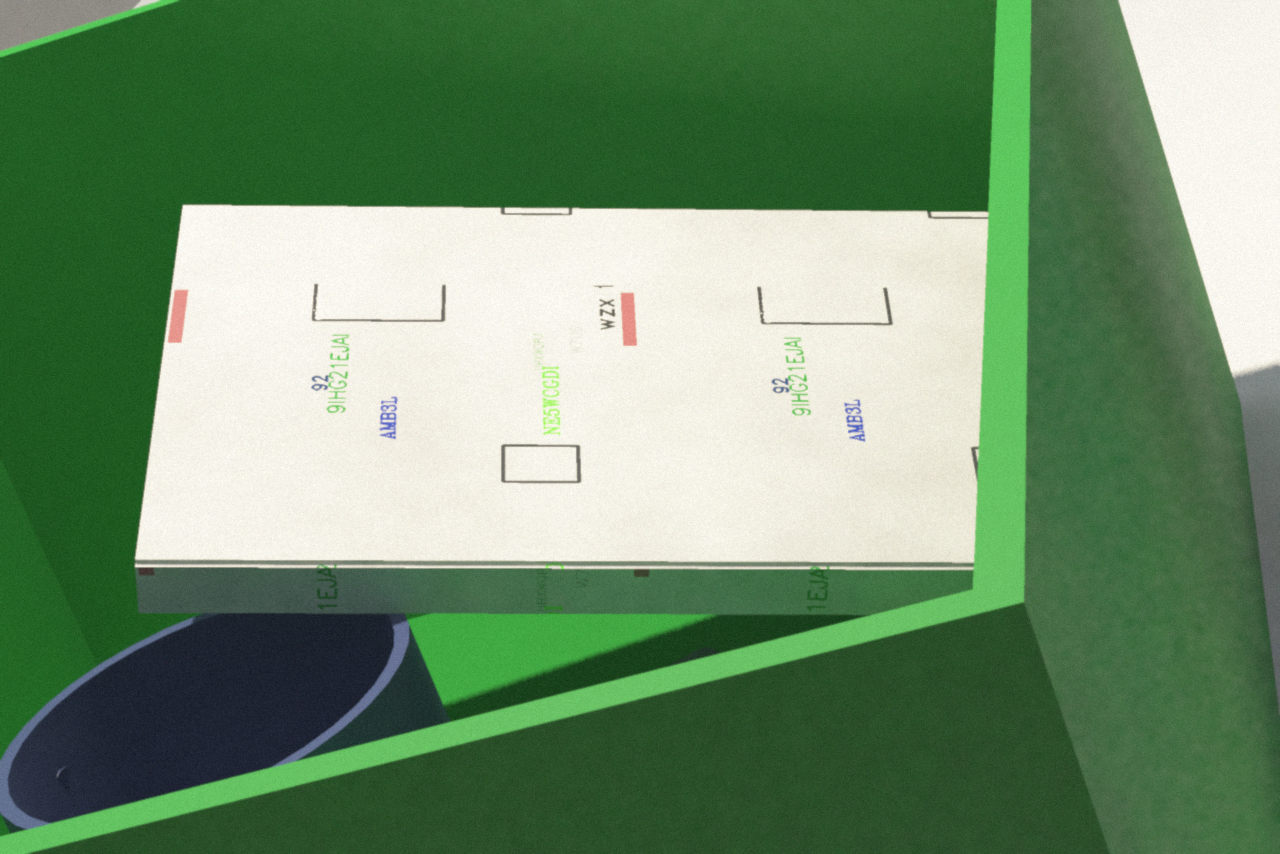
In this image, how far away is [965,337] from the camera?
68.8cm

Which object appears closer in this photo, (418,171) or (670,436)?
(670,436)

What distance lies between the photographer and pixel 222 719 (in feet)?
2.198

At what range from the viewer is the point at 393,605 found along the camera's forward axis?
0.630m

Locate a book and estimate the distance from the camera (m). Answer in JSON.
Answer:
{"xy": [565, 412], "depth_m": 0.663}

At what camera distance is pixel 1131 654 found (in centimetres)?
43.9

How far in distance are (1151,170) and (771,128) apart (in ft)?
0.319

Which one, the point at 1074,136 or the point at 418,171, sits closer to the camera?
the point at 1074,136

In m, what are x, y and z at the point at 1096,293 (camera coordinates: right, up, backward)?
(0.072, 0.021, -0.521)

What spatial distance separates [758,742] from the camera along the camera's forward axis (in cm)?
36.9

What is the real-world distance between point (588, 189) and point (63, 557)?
170mm

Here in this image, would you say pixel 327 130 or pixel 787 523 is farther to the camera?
pixel 327 130

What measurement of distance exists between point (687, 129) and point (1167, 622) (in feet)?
0.955

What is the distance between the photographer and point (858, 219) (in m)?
0.722

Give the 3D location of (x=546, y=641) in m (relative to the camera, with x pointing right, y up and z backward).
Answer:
(-0.022, -0.051, -0.785)

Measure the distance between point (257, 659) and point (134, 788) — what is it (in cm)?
3.6

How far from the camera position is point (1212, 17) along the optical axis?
3.376 feet

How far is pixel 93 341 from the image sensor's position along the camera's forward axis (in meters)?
0.800
